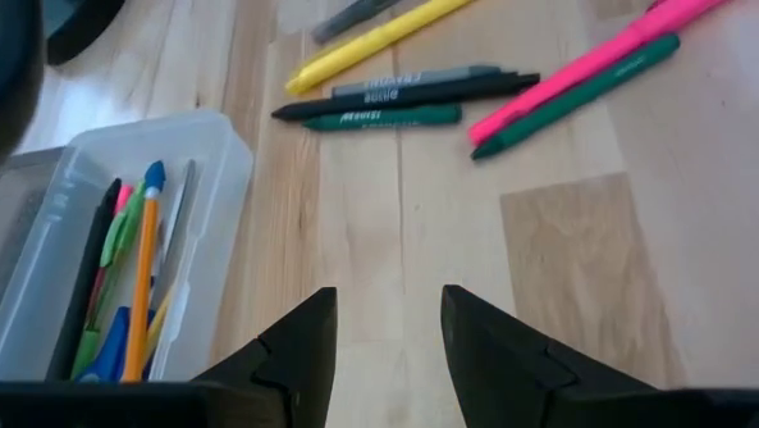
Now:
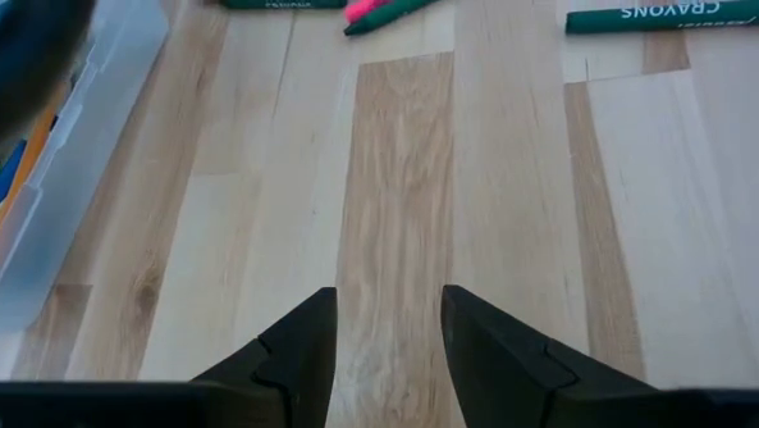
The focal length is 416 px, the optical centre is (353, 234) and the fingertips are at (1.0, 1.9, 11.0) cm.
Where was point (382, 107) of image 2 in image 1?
[545, 252]
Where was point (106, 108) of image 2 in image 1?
[209, 273]
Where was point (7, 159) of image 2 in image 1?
[109, 327]
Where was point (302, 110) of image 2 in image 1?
[439, 258]
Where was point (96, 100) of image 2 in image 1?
[200, 270]
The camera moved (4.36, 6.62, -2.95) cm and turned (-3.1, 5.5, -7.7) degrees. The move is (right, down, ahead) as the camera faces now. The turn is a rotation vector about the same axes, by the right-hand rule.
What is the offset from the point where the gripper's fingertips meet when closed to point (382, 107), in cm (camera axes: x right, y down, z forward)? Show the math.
Same point in image 1: (545, 252)
Lens distortion: small
Without the rotation = (545, 252) rotated by (3.1, -5.5, 7.7) degrees = (496, 251)
Disparity in y = 251 - 107 = 144 px
Pixels from centre = 251 - 234 = 17 px
Depth = (focal length * move down - pixels from centre * move ahead) / disparity = (416 * 6.62 - 17 * (-2.95)) / 144 = (2753.92 - (-50.15)) / 144 = 2804.07 / 144 = 19.5 cm
Right of the camera = (x - centre x) * depth / focal length = (382 - 353) * 19.5 / 416 = 1.4 cm
Down from the camera = (y - centre y) * depth / focal length = (107 - 234) * 19.5 / 416 = -6.0 cm
From the fingertips = (right, down, depth) - fingertips = (1.4, -6.0, 19.5) - (1.0, 1.9, 11.0) = (0.4, -7.9, 8.5) cm
Between the fingers? no
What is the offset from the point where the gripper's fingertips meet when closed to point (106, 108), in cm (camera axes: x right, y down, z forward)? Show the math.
Same point in image 1: (209, 273)
Lens distortion: small
Without the rotation = (209, 273) rotated by (3.1, -5.5, 7.7) degrees = (161, 228)
Disparity in y = 228 - 108 = 120 px
Pixels from centre = 228 - 234 = -6 px
Depth = (focal length * move down - pixels from centre * move ahead) / disparity = (416 * 6.62 - (-6) * (-2.95)) / 120 = (2753.92 - 17.7) / 120 = 2736.22 / 120 = 22.8 cm
Right of the camera: about -13.7 cm
Down from the camera: about -7.0 cm
From the fingertips = (right, down, depth) - fingertips = (-13.7, -7.0, 22.8) - (1.0, 1.9, 11.0) = (-14.7, -8.9, 11.8) cm
Between the fingers? no
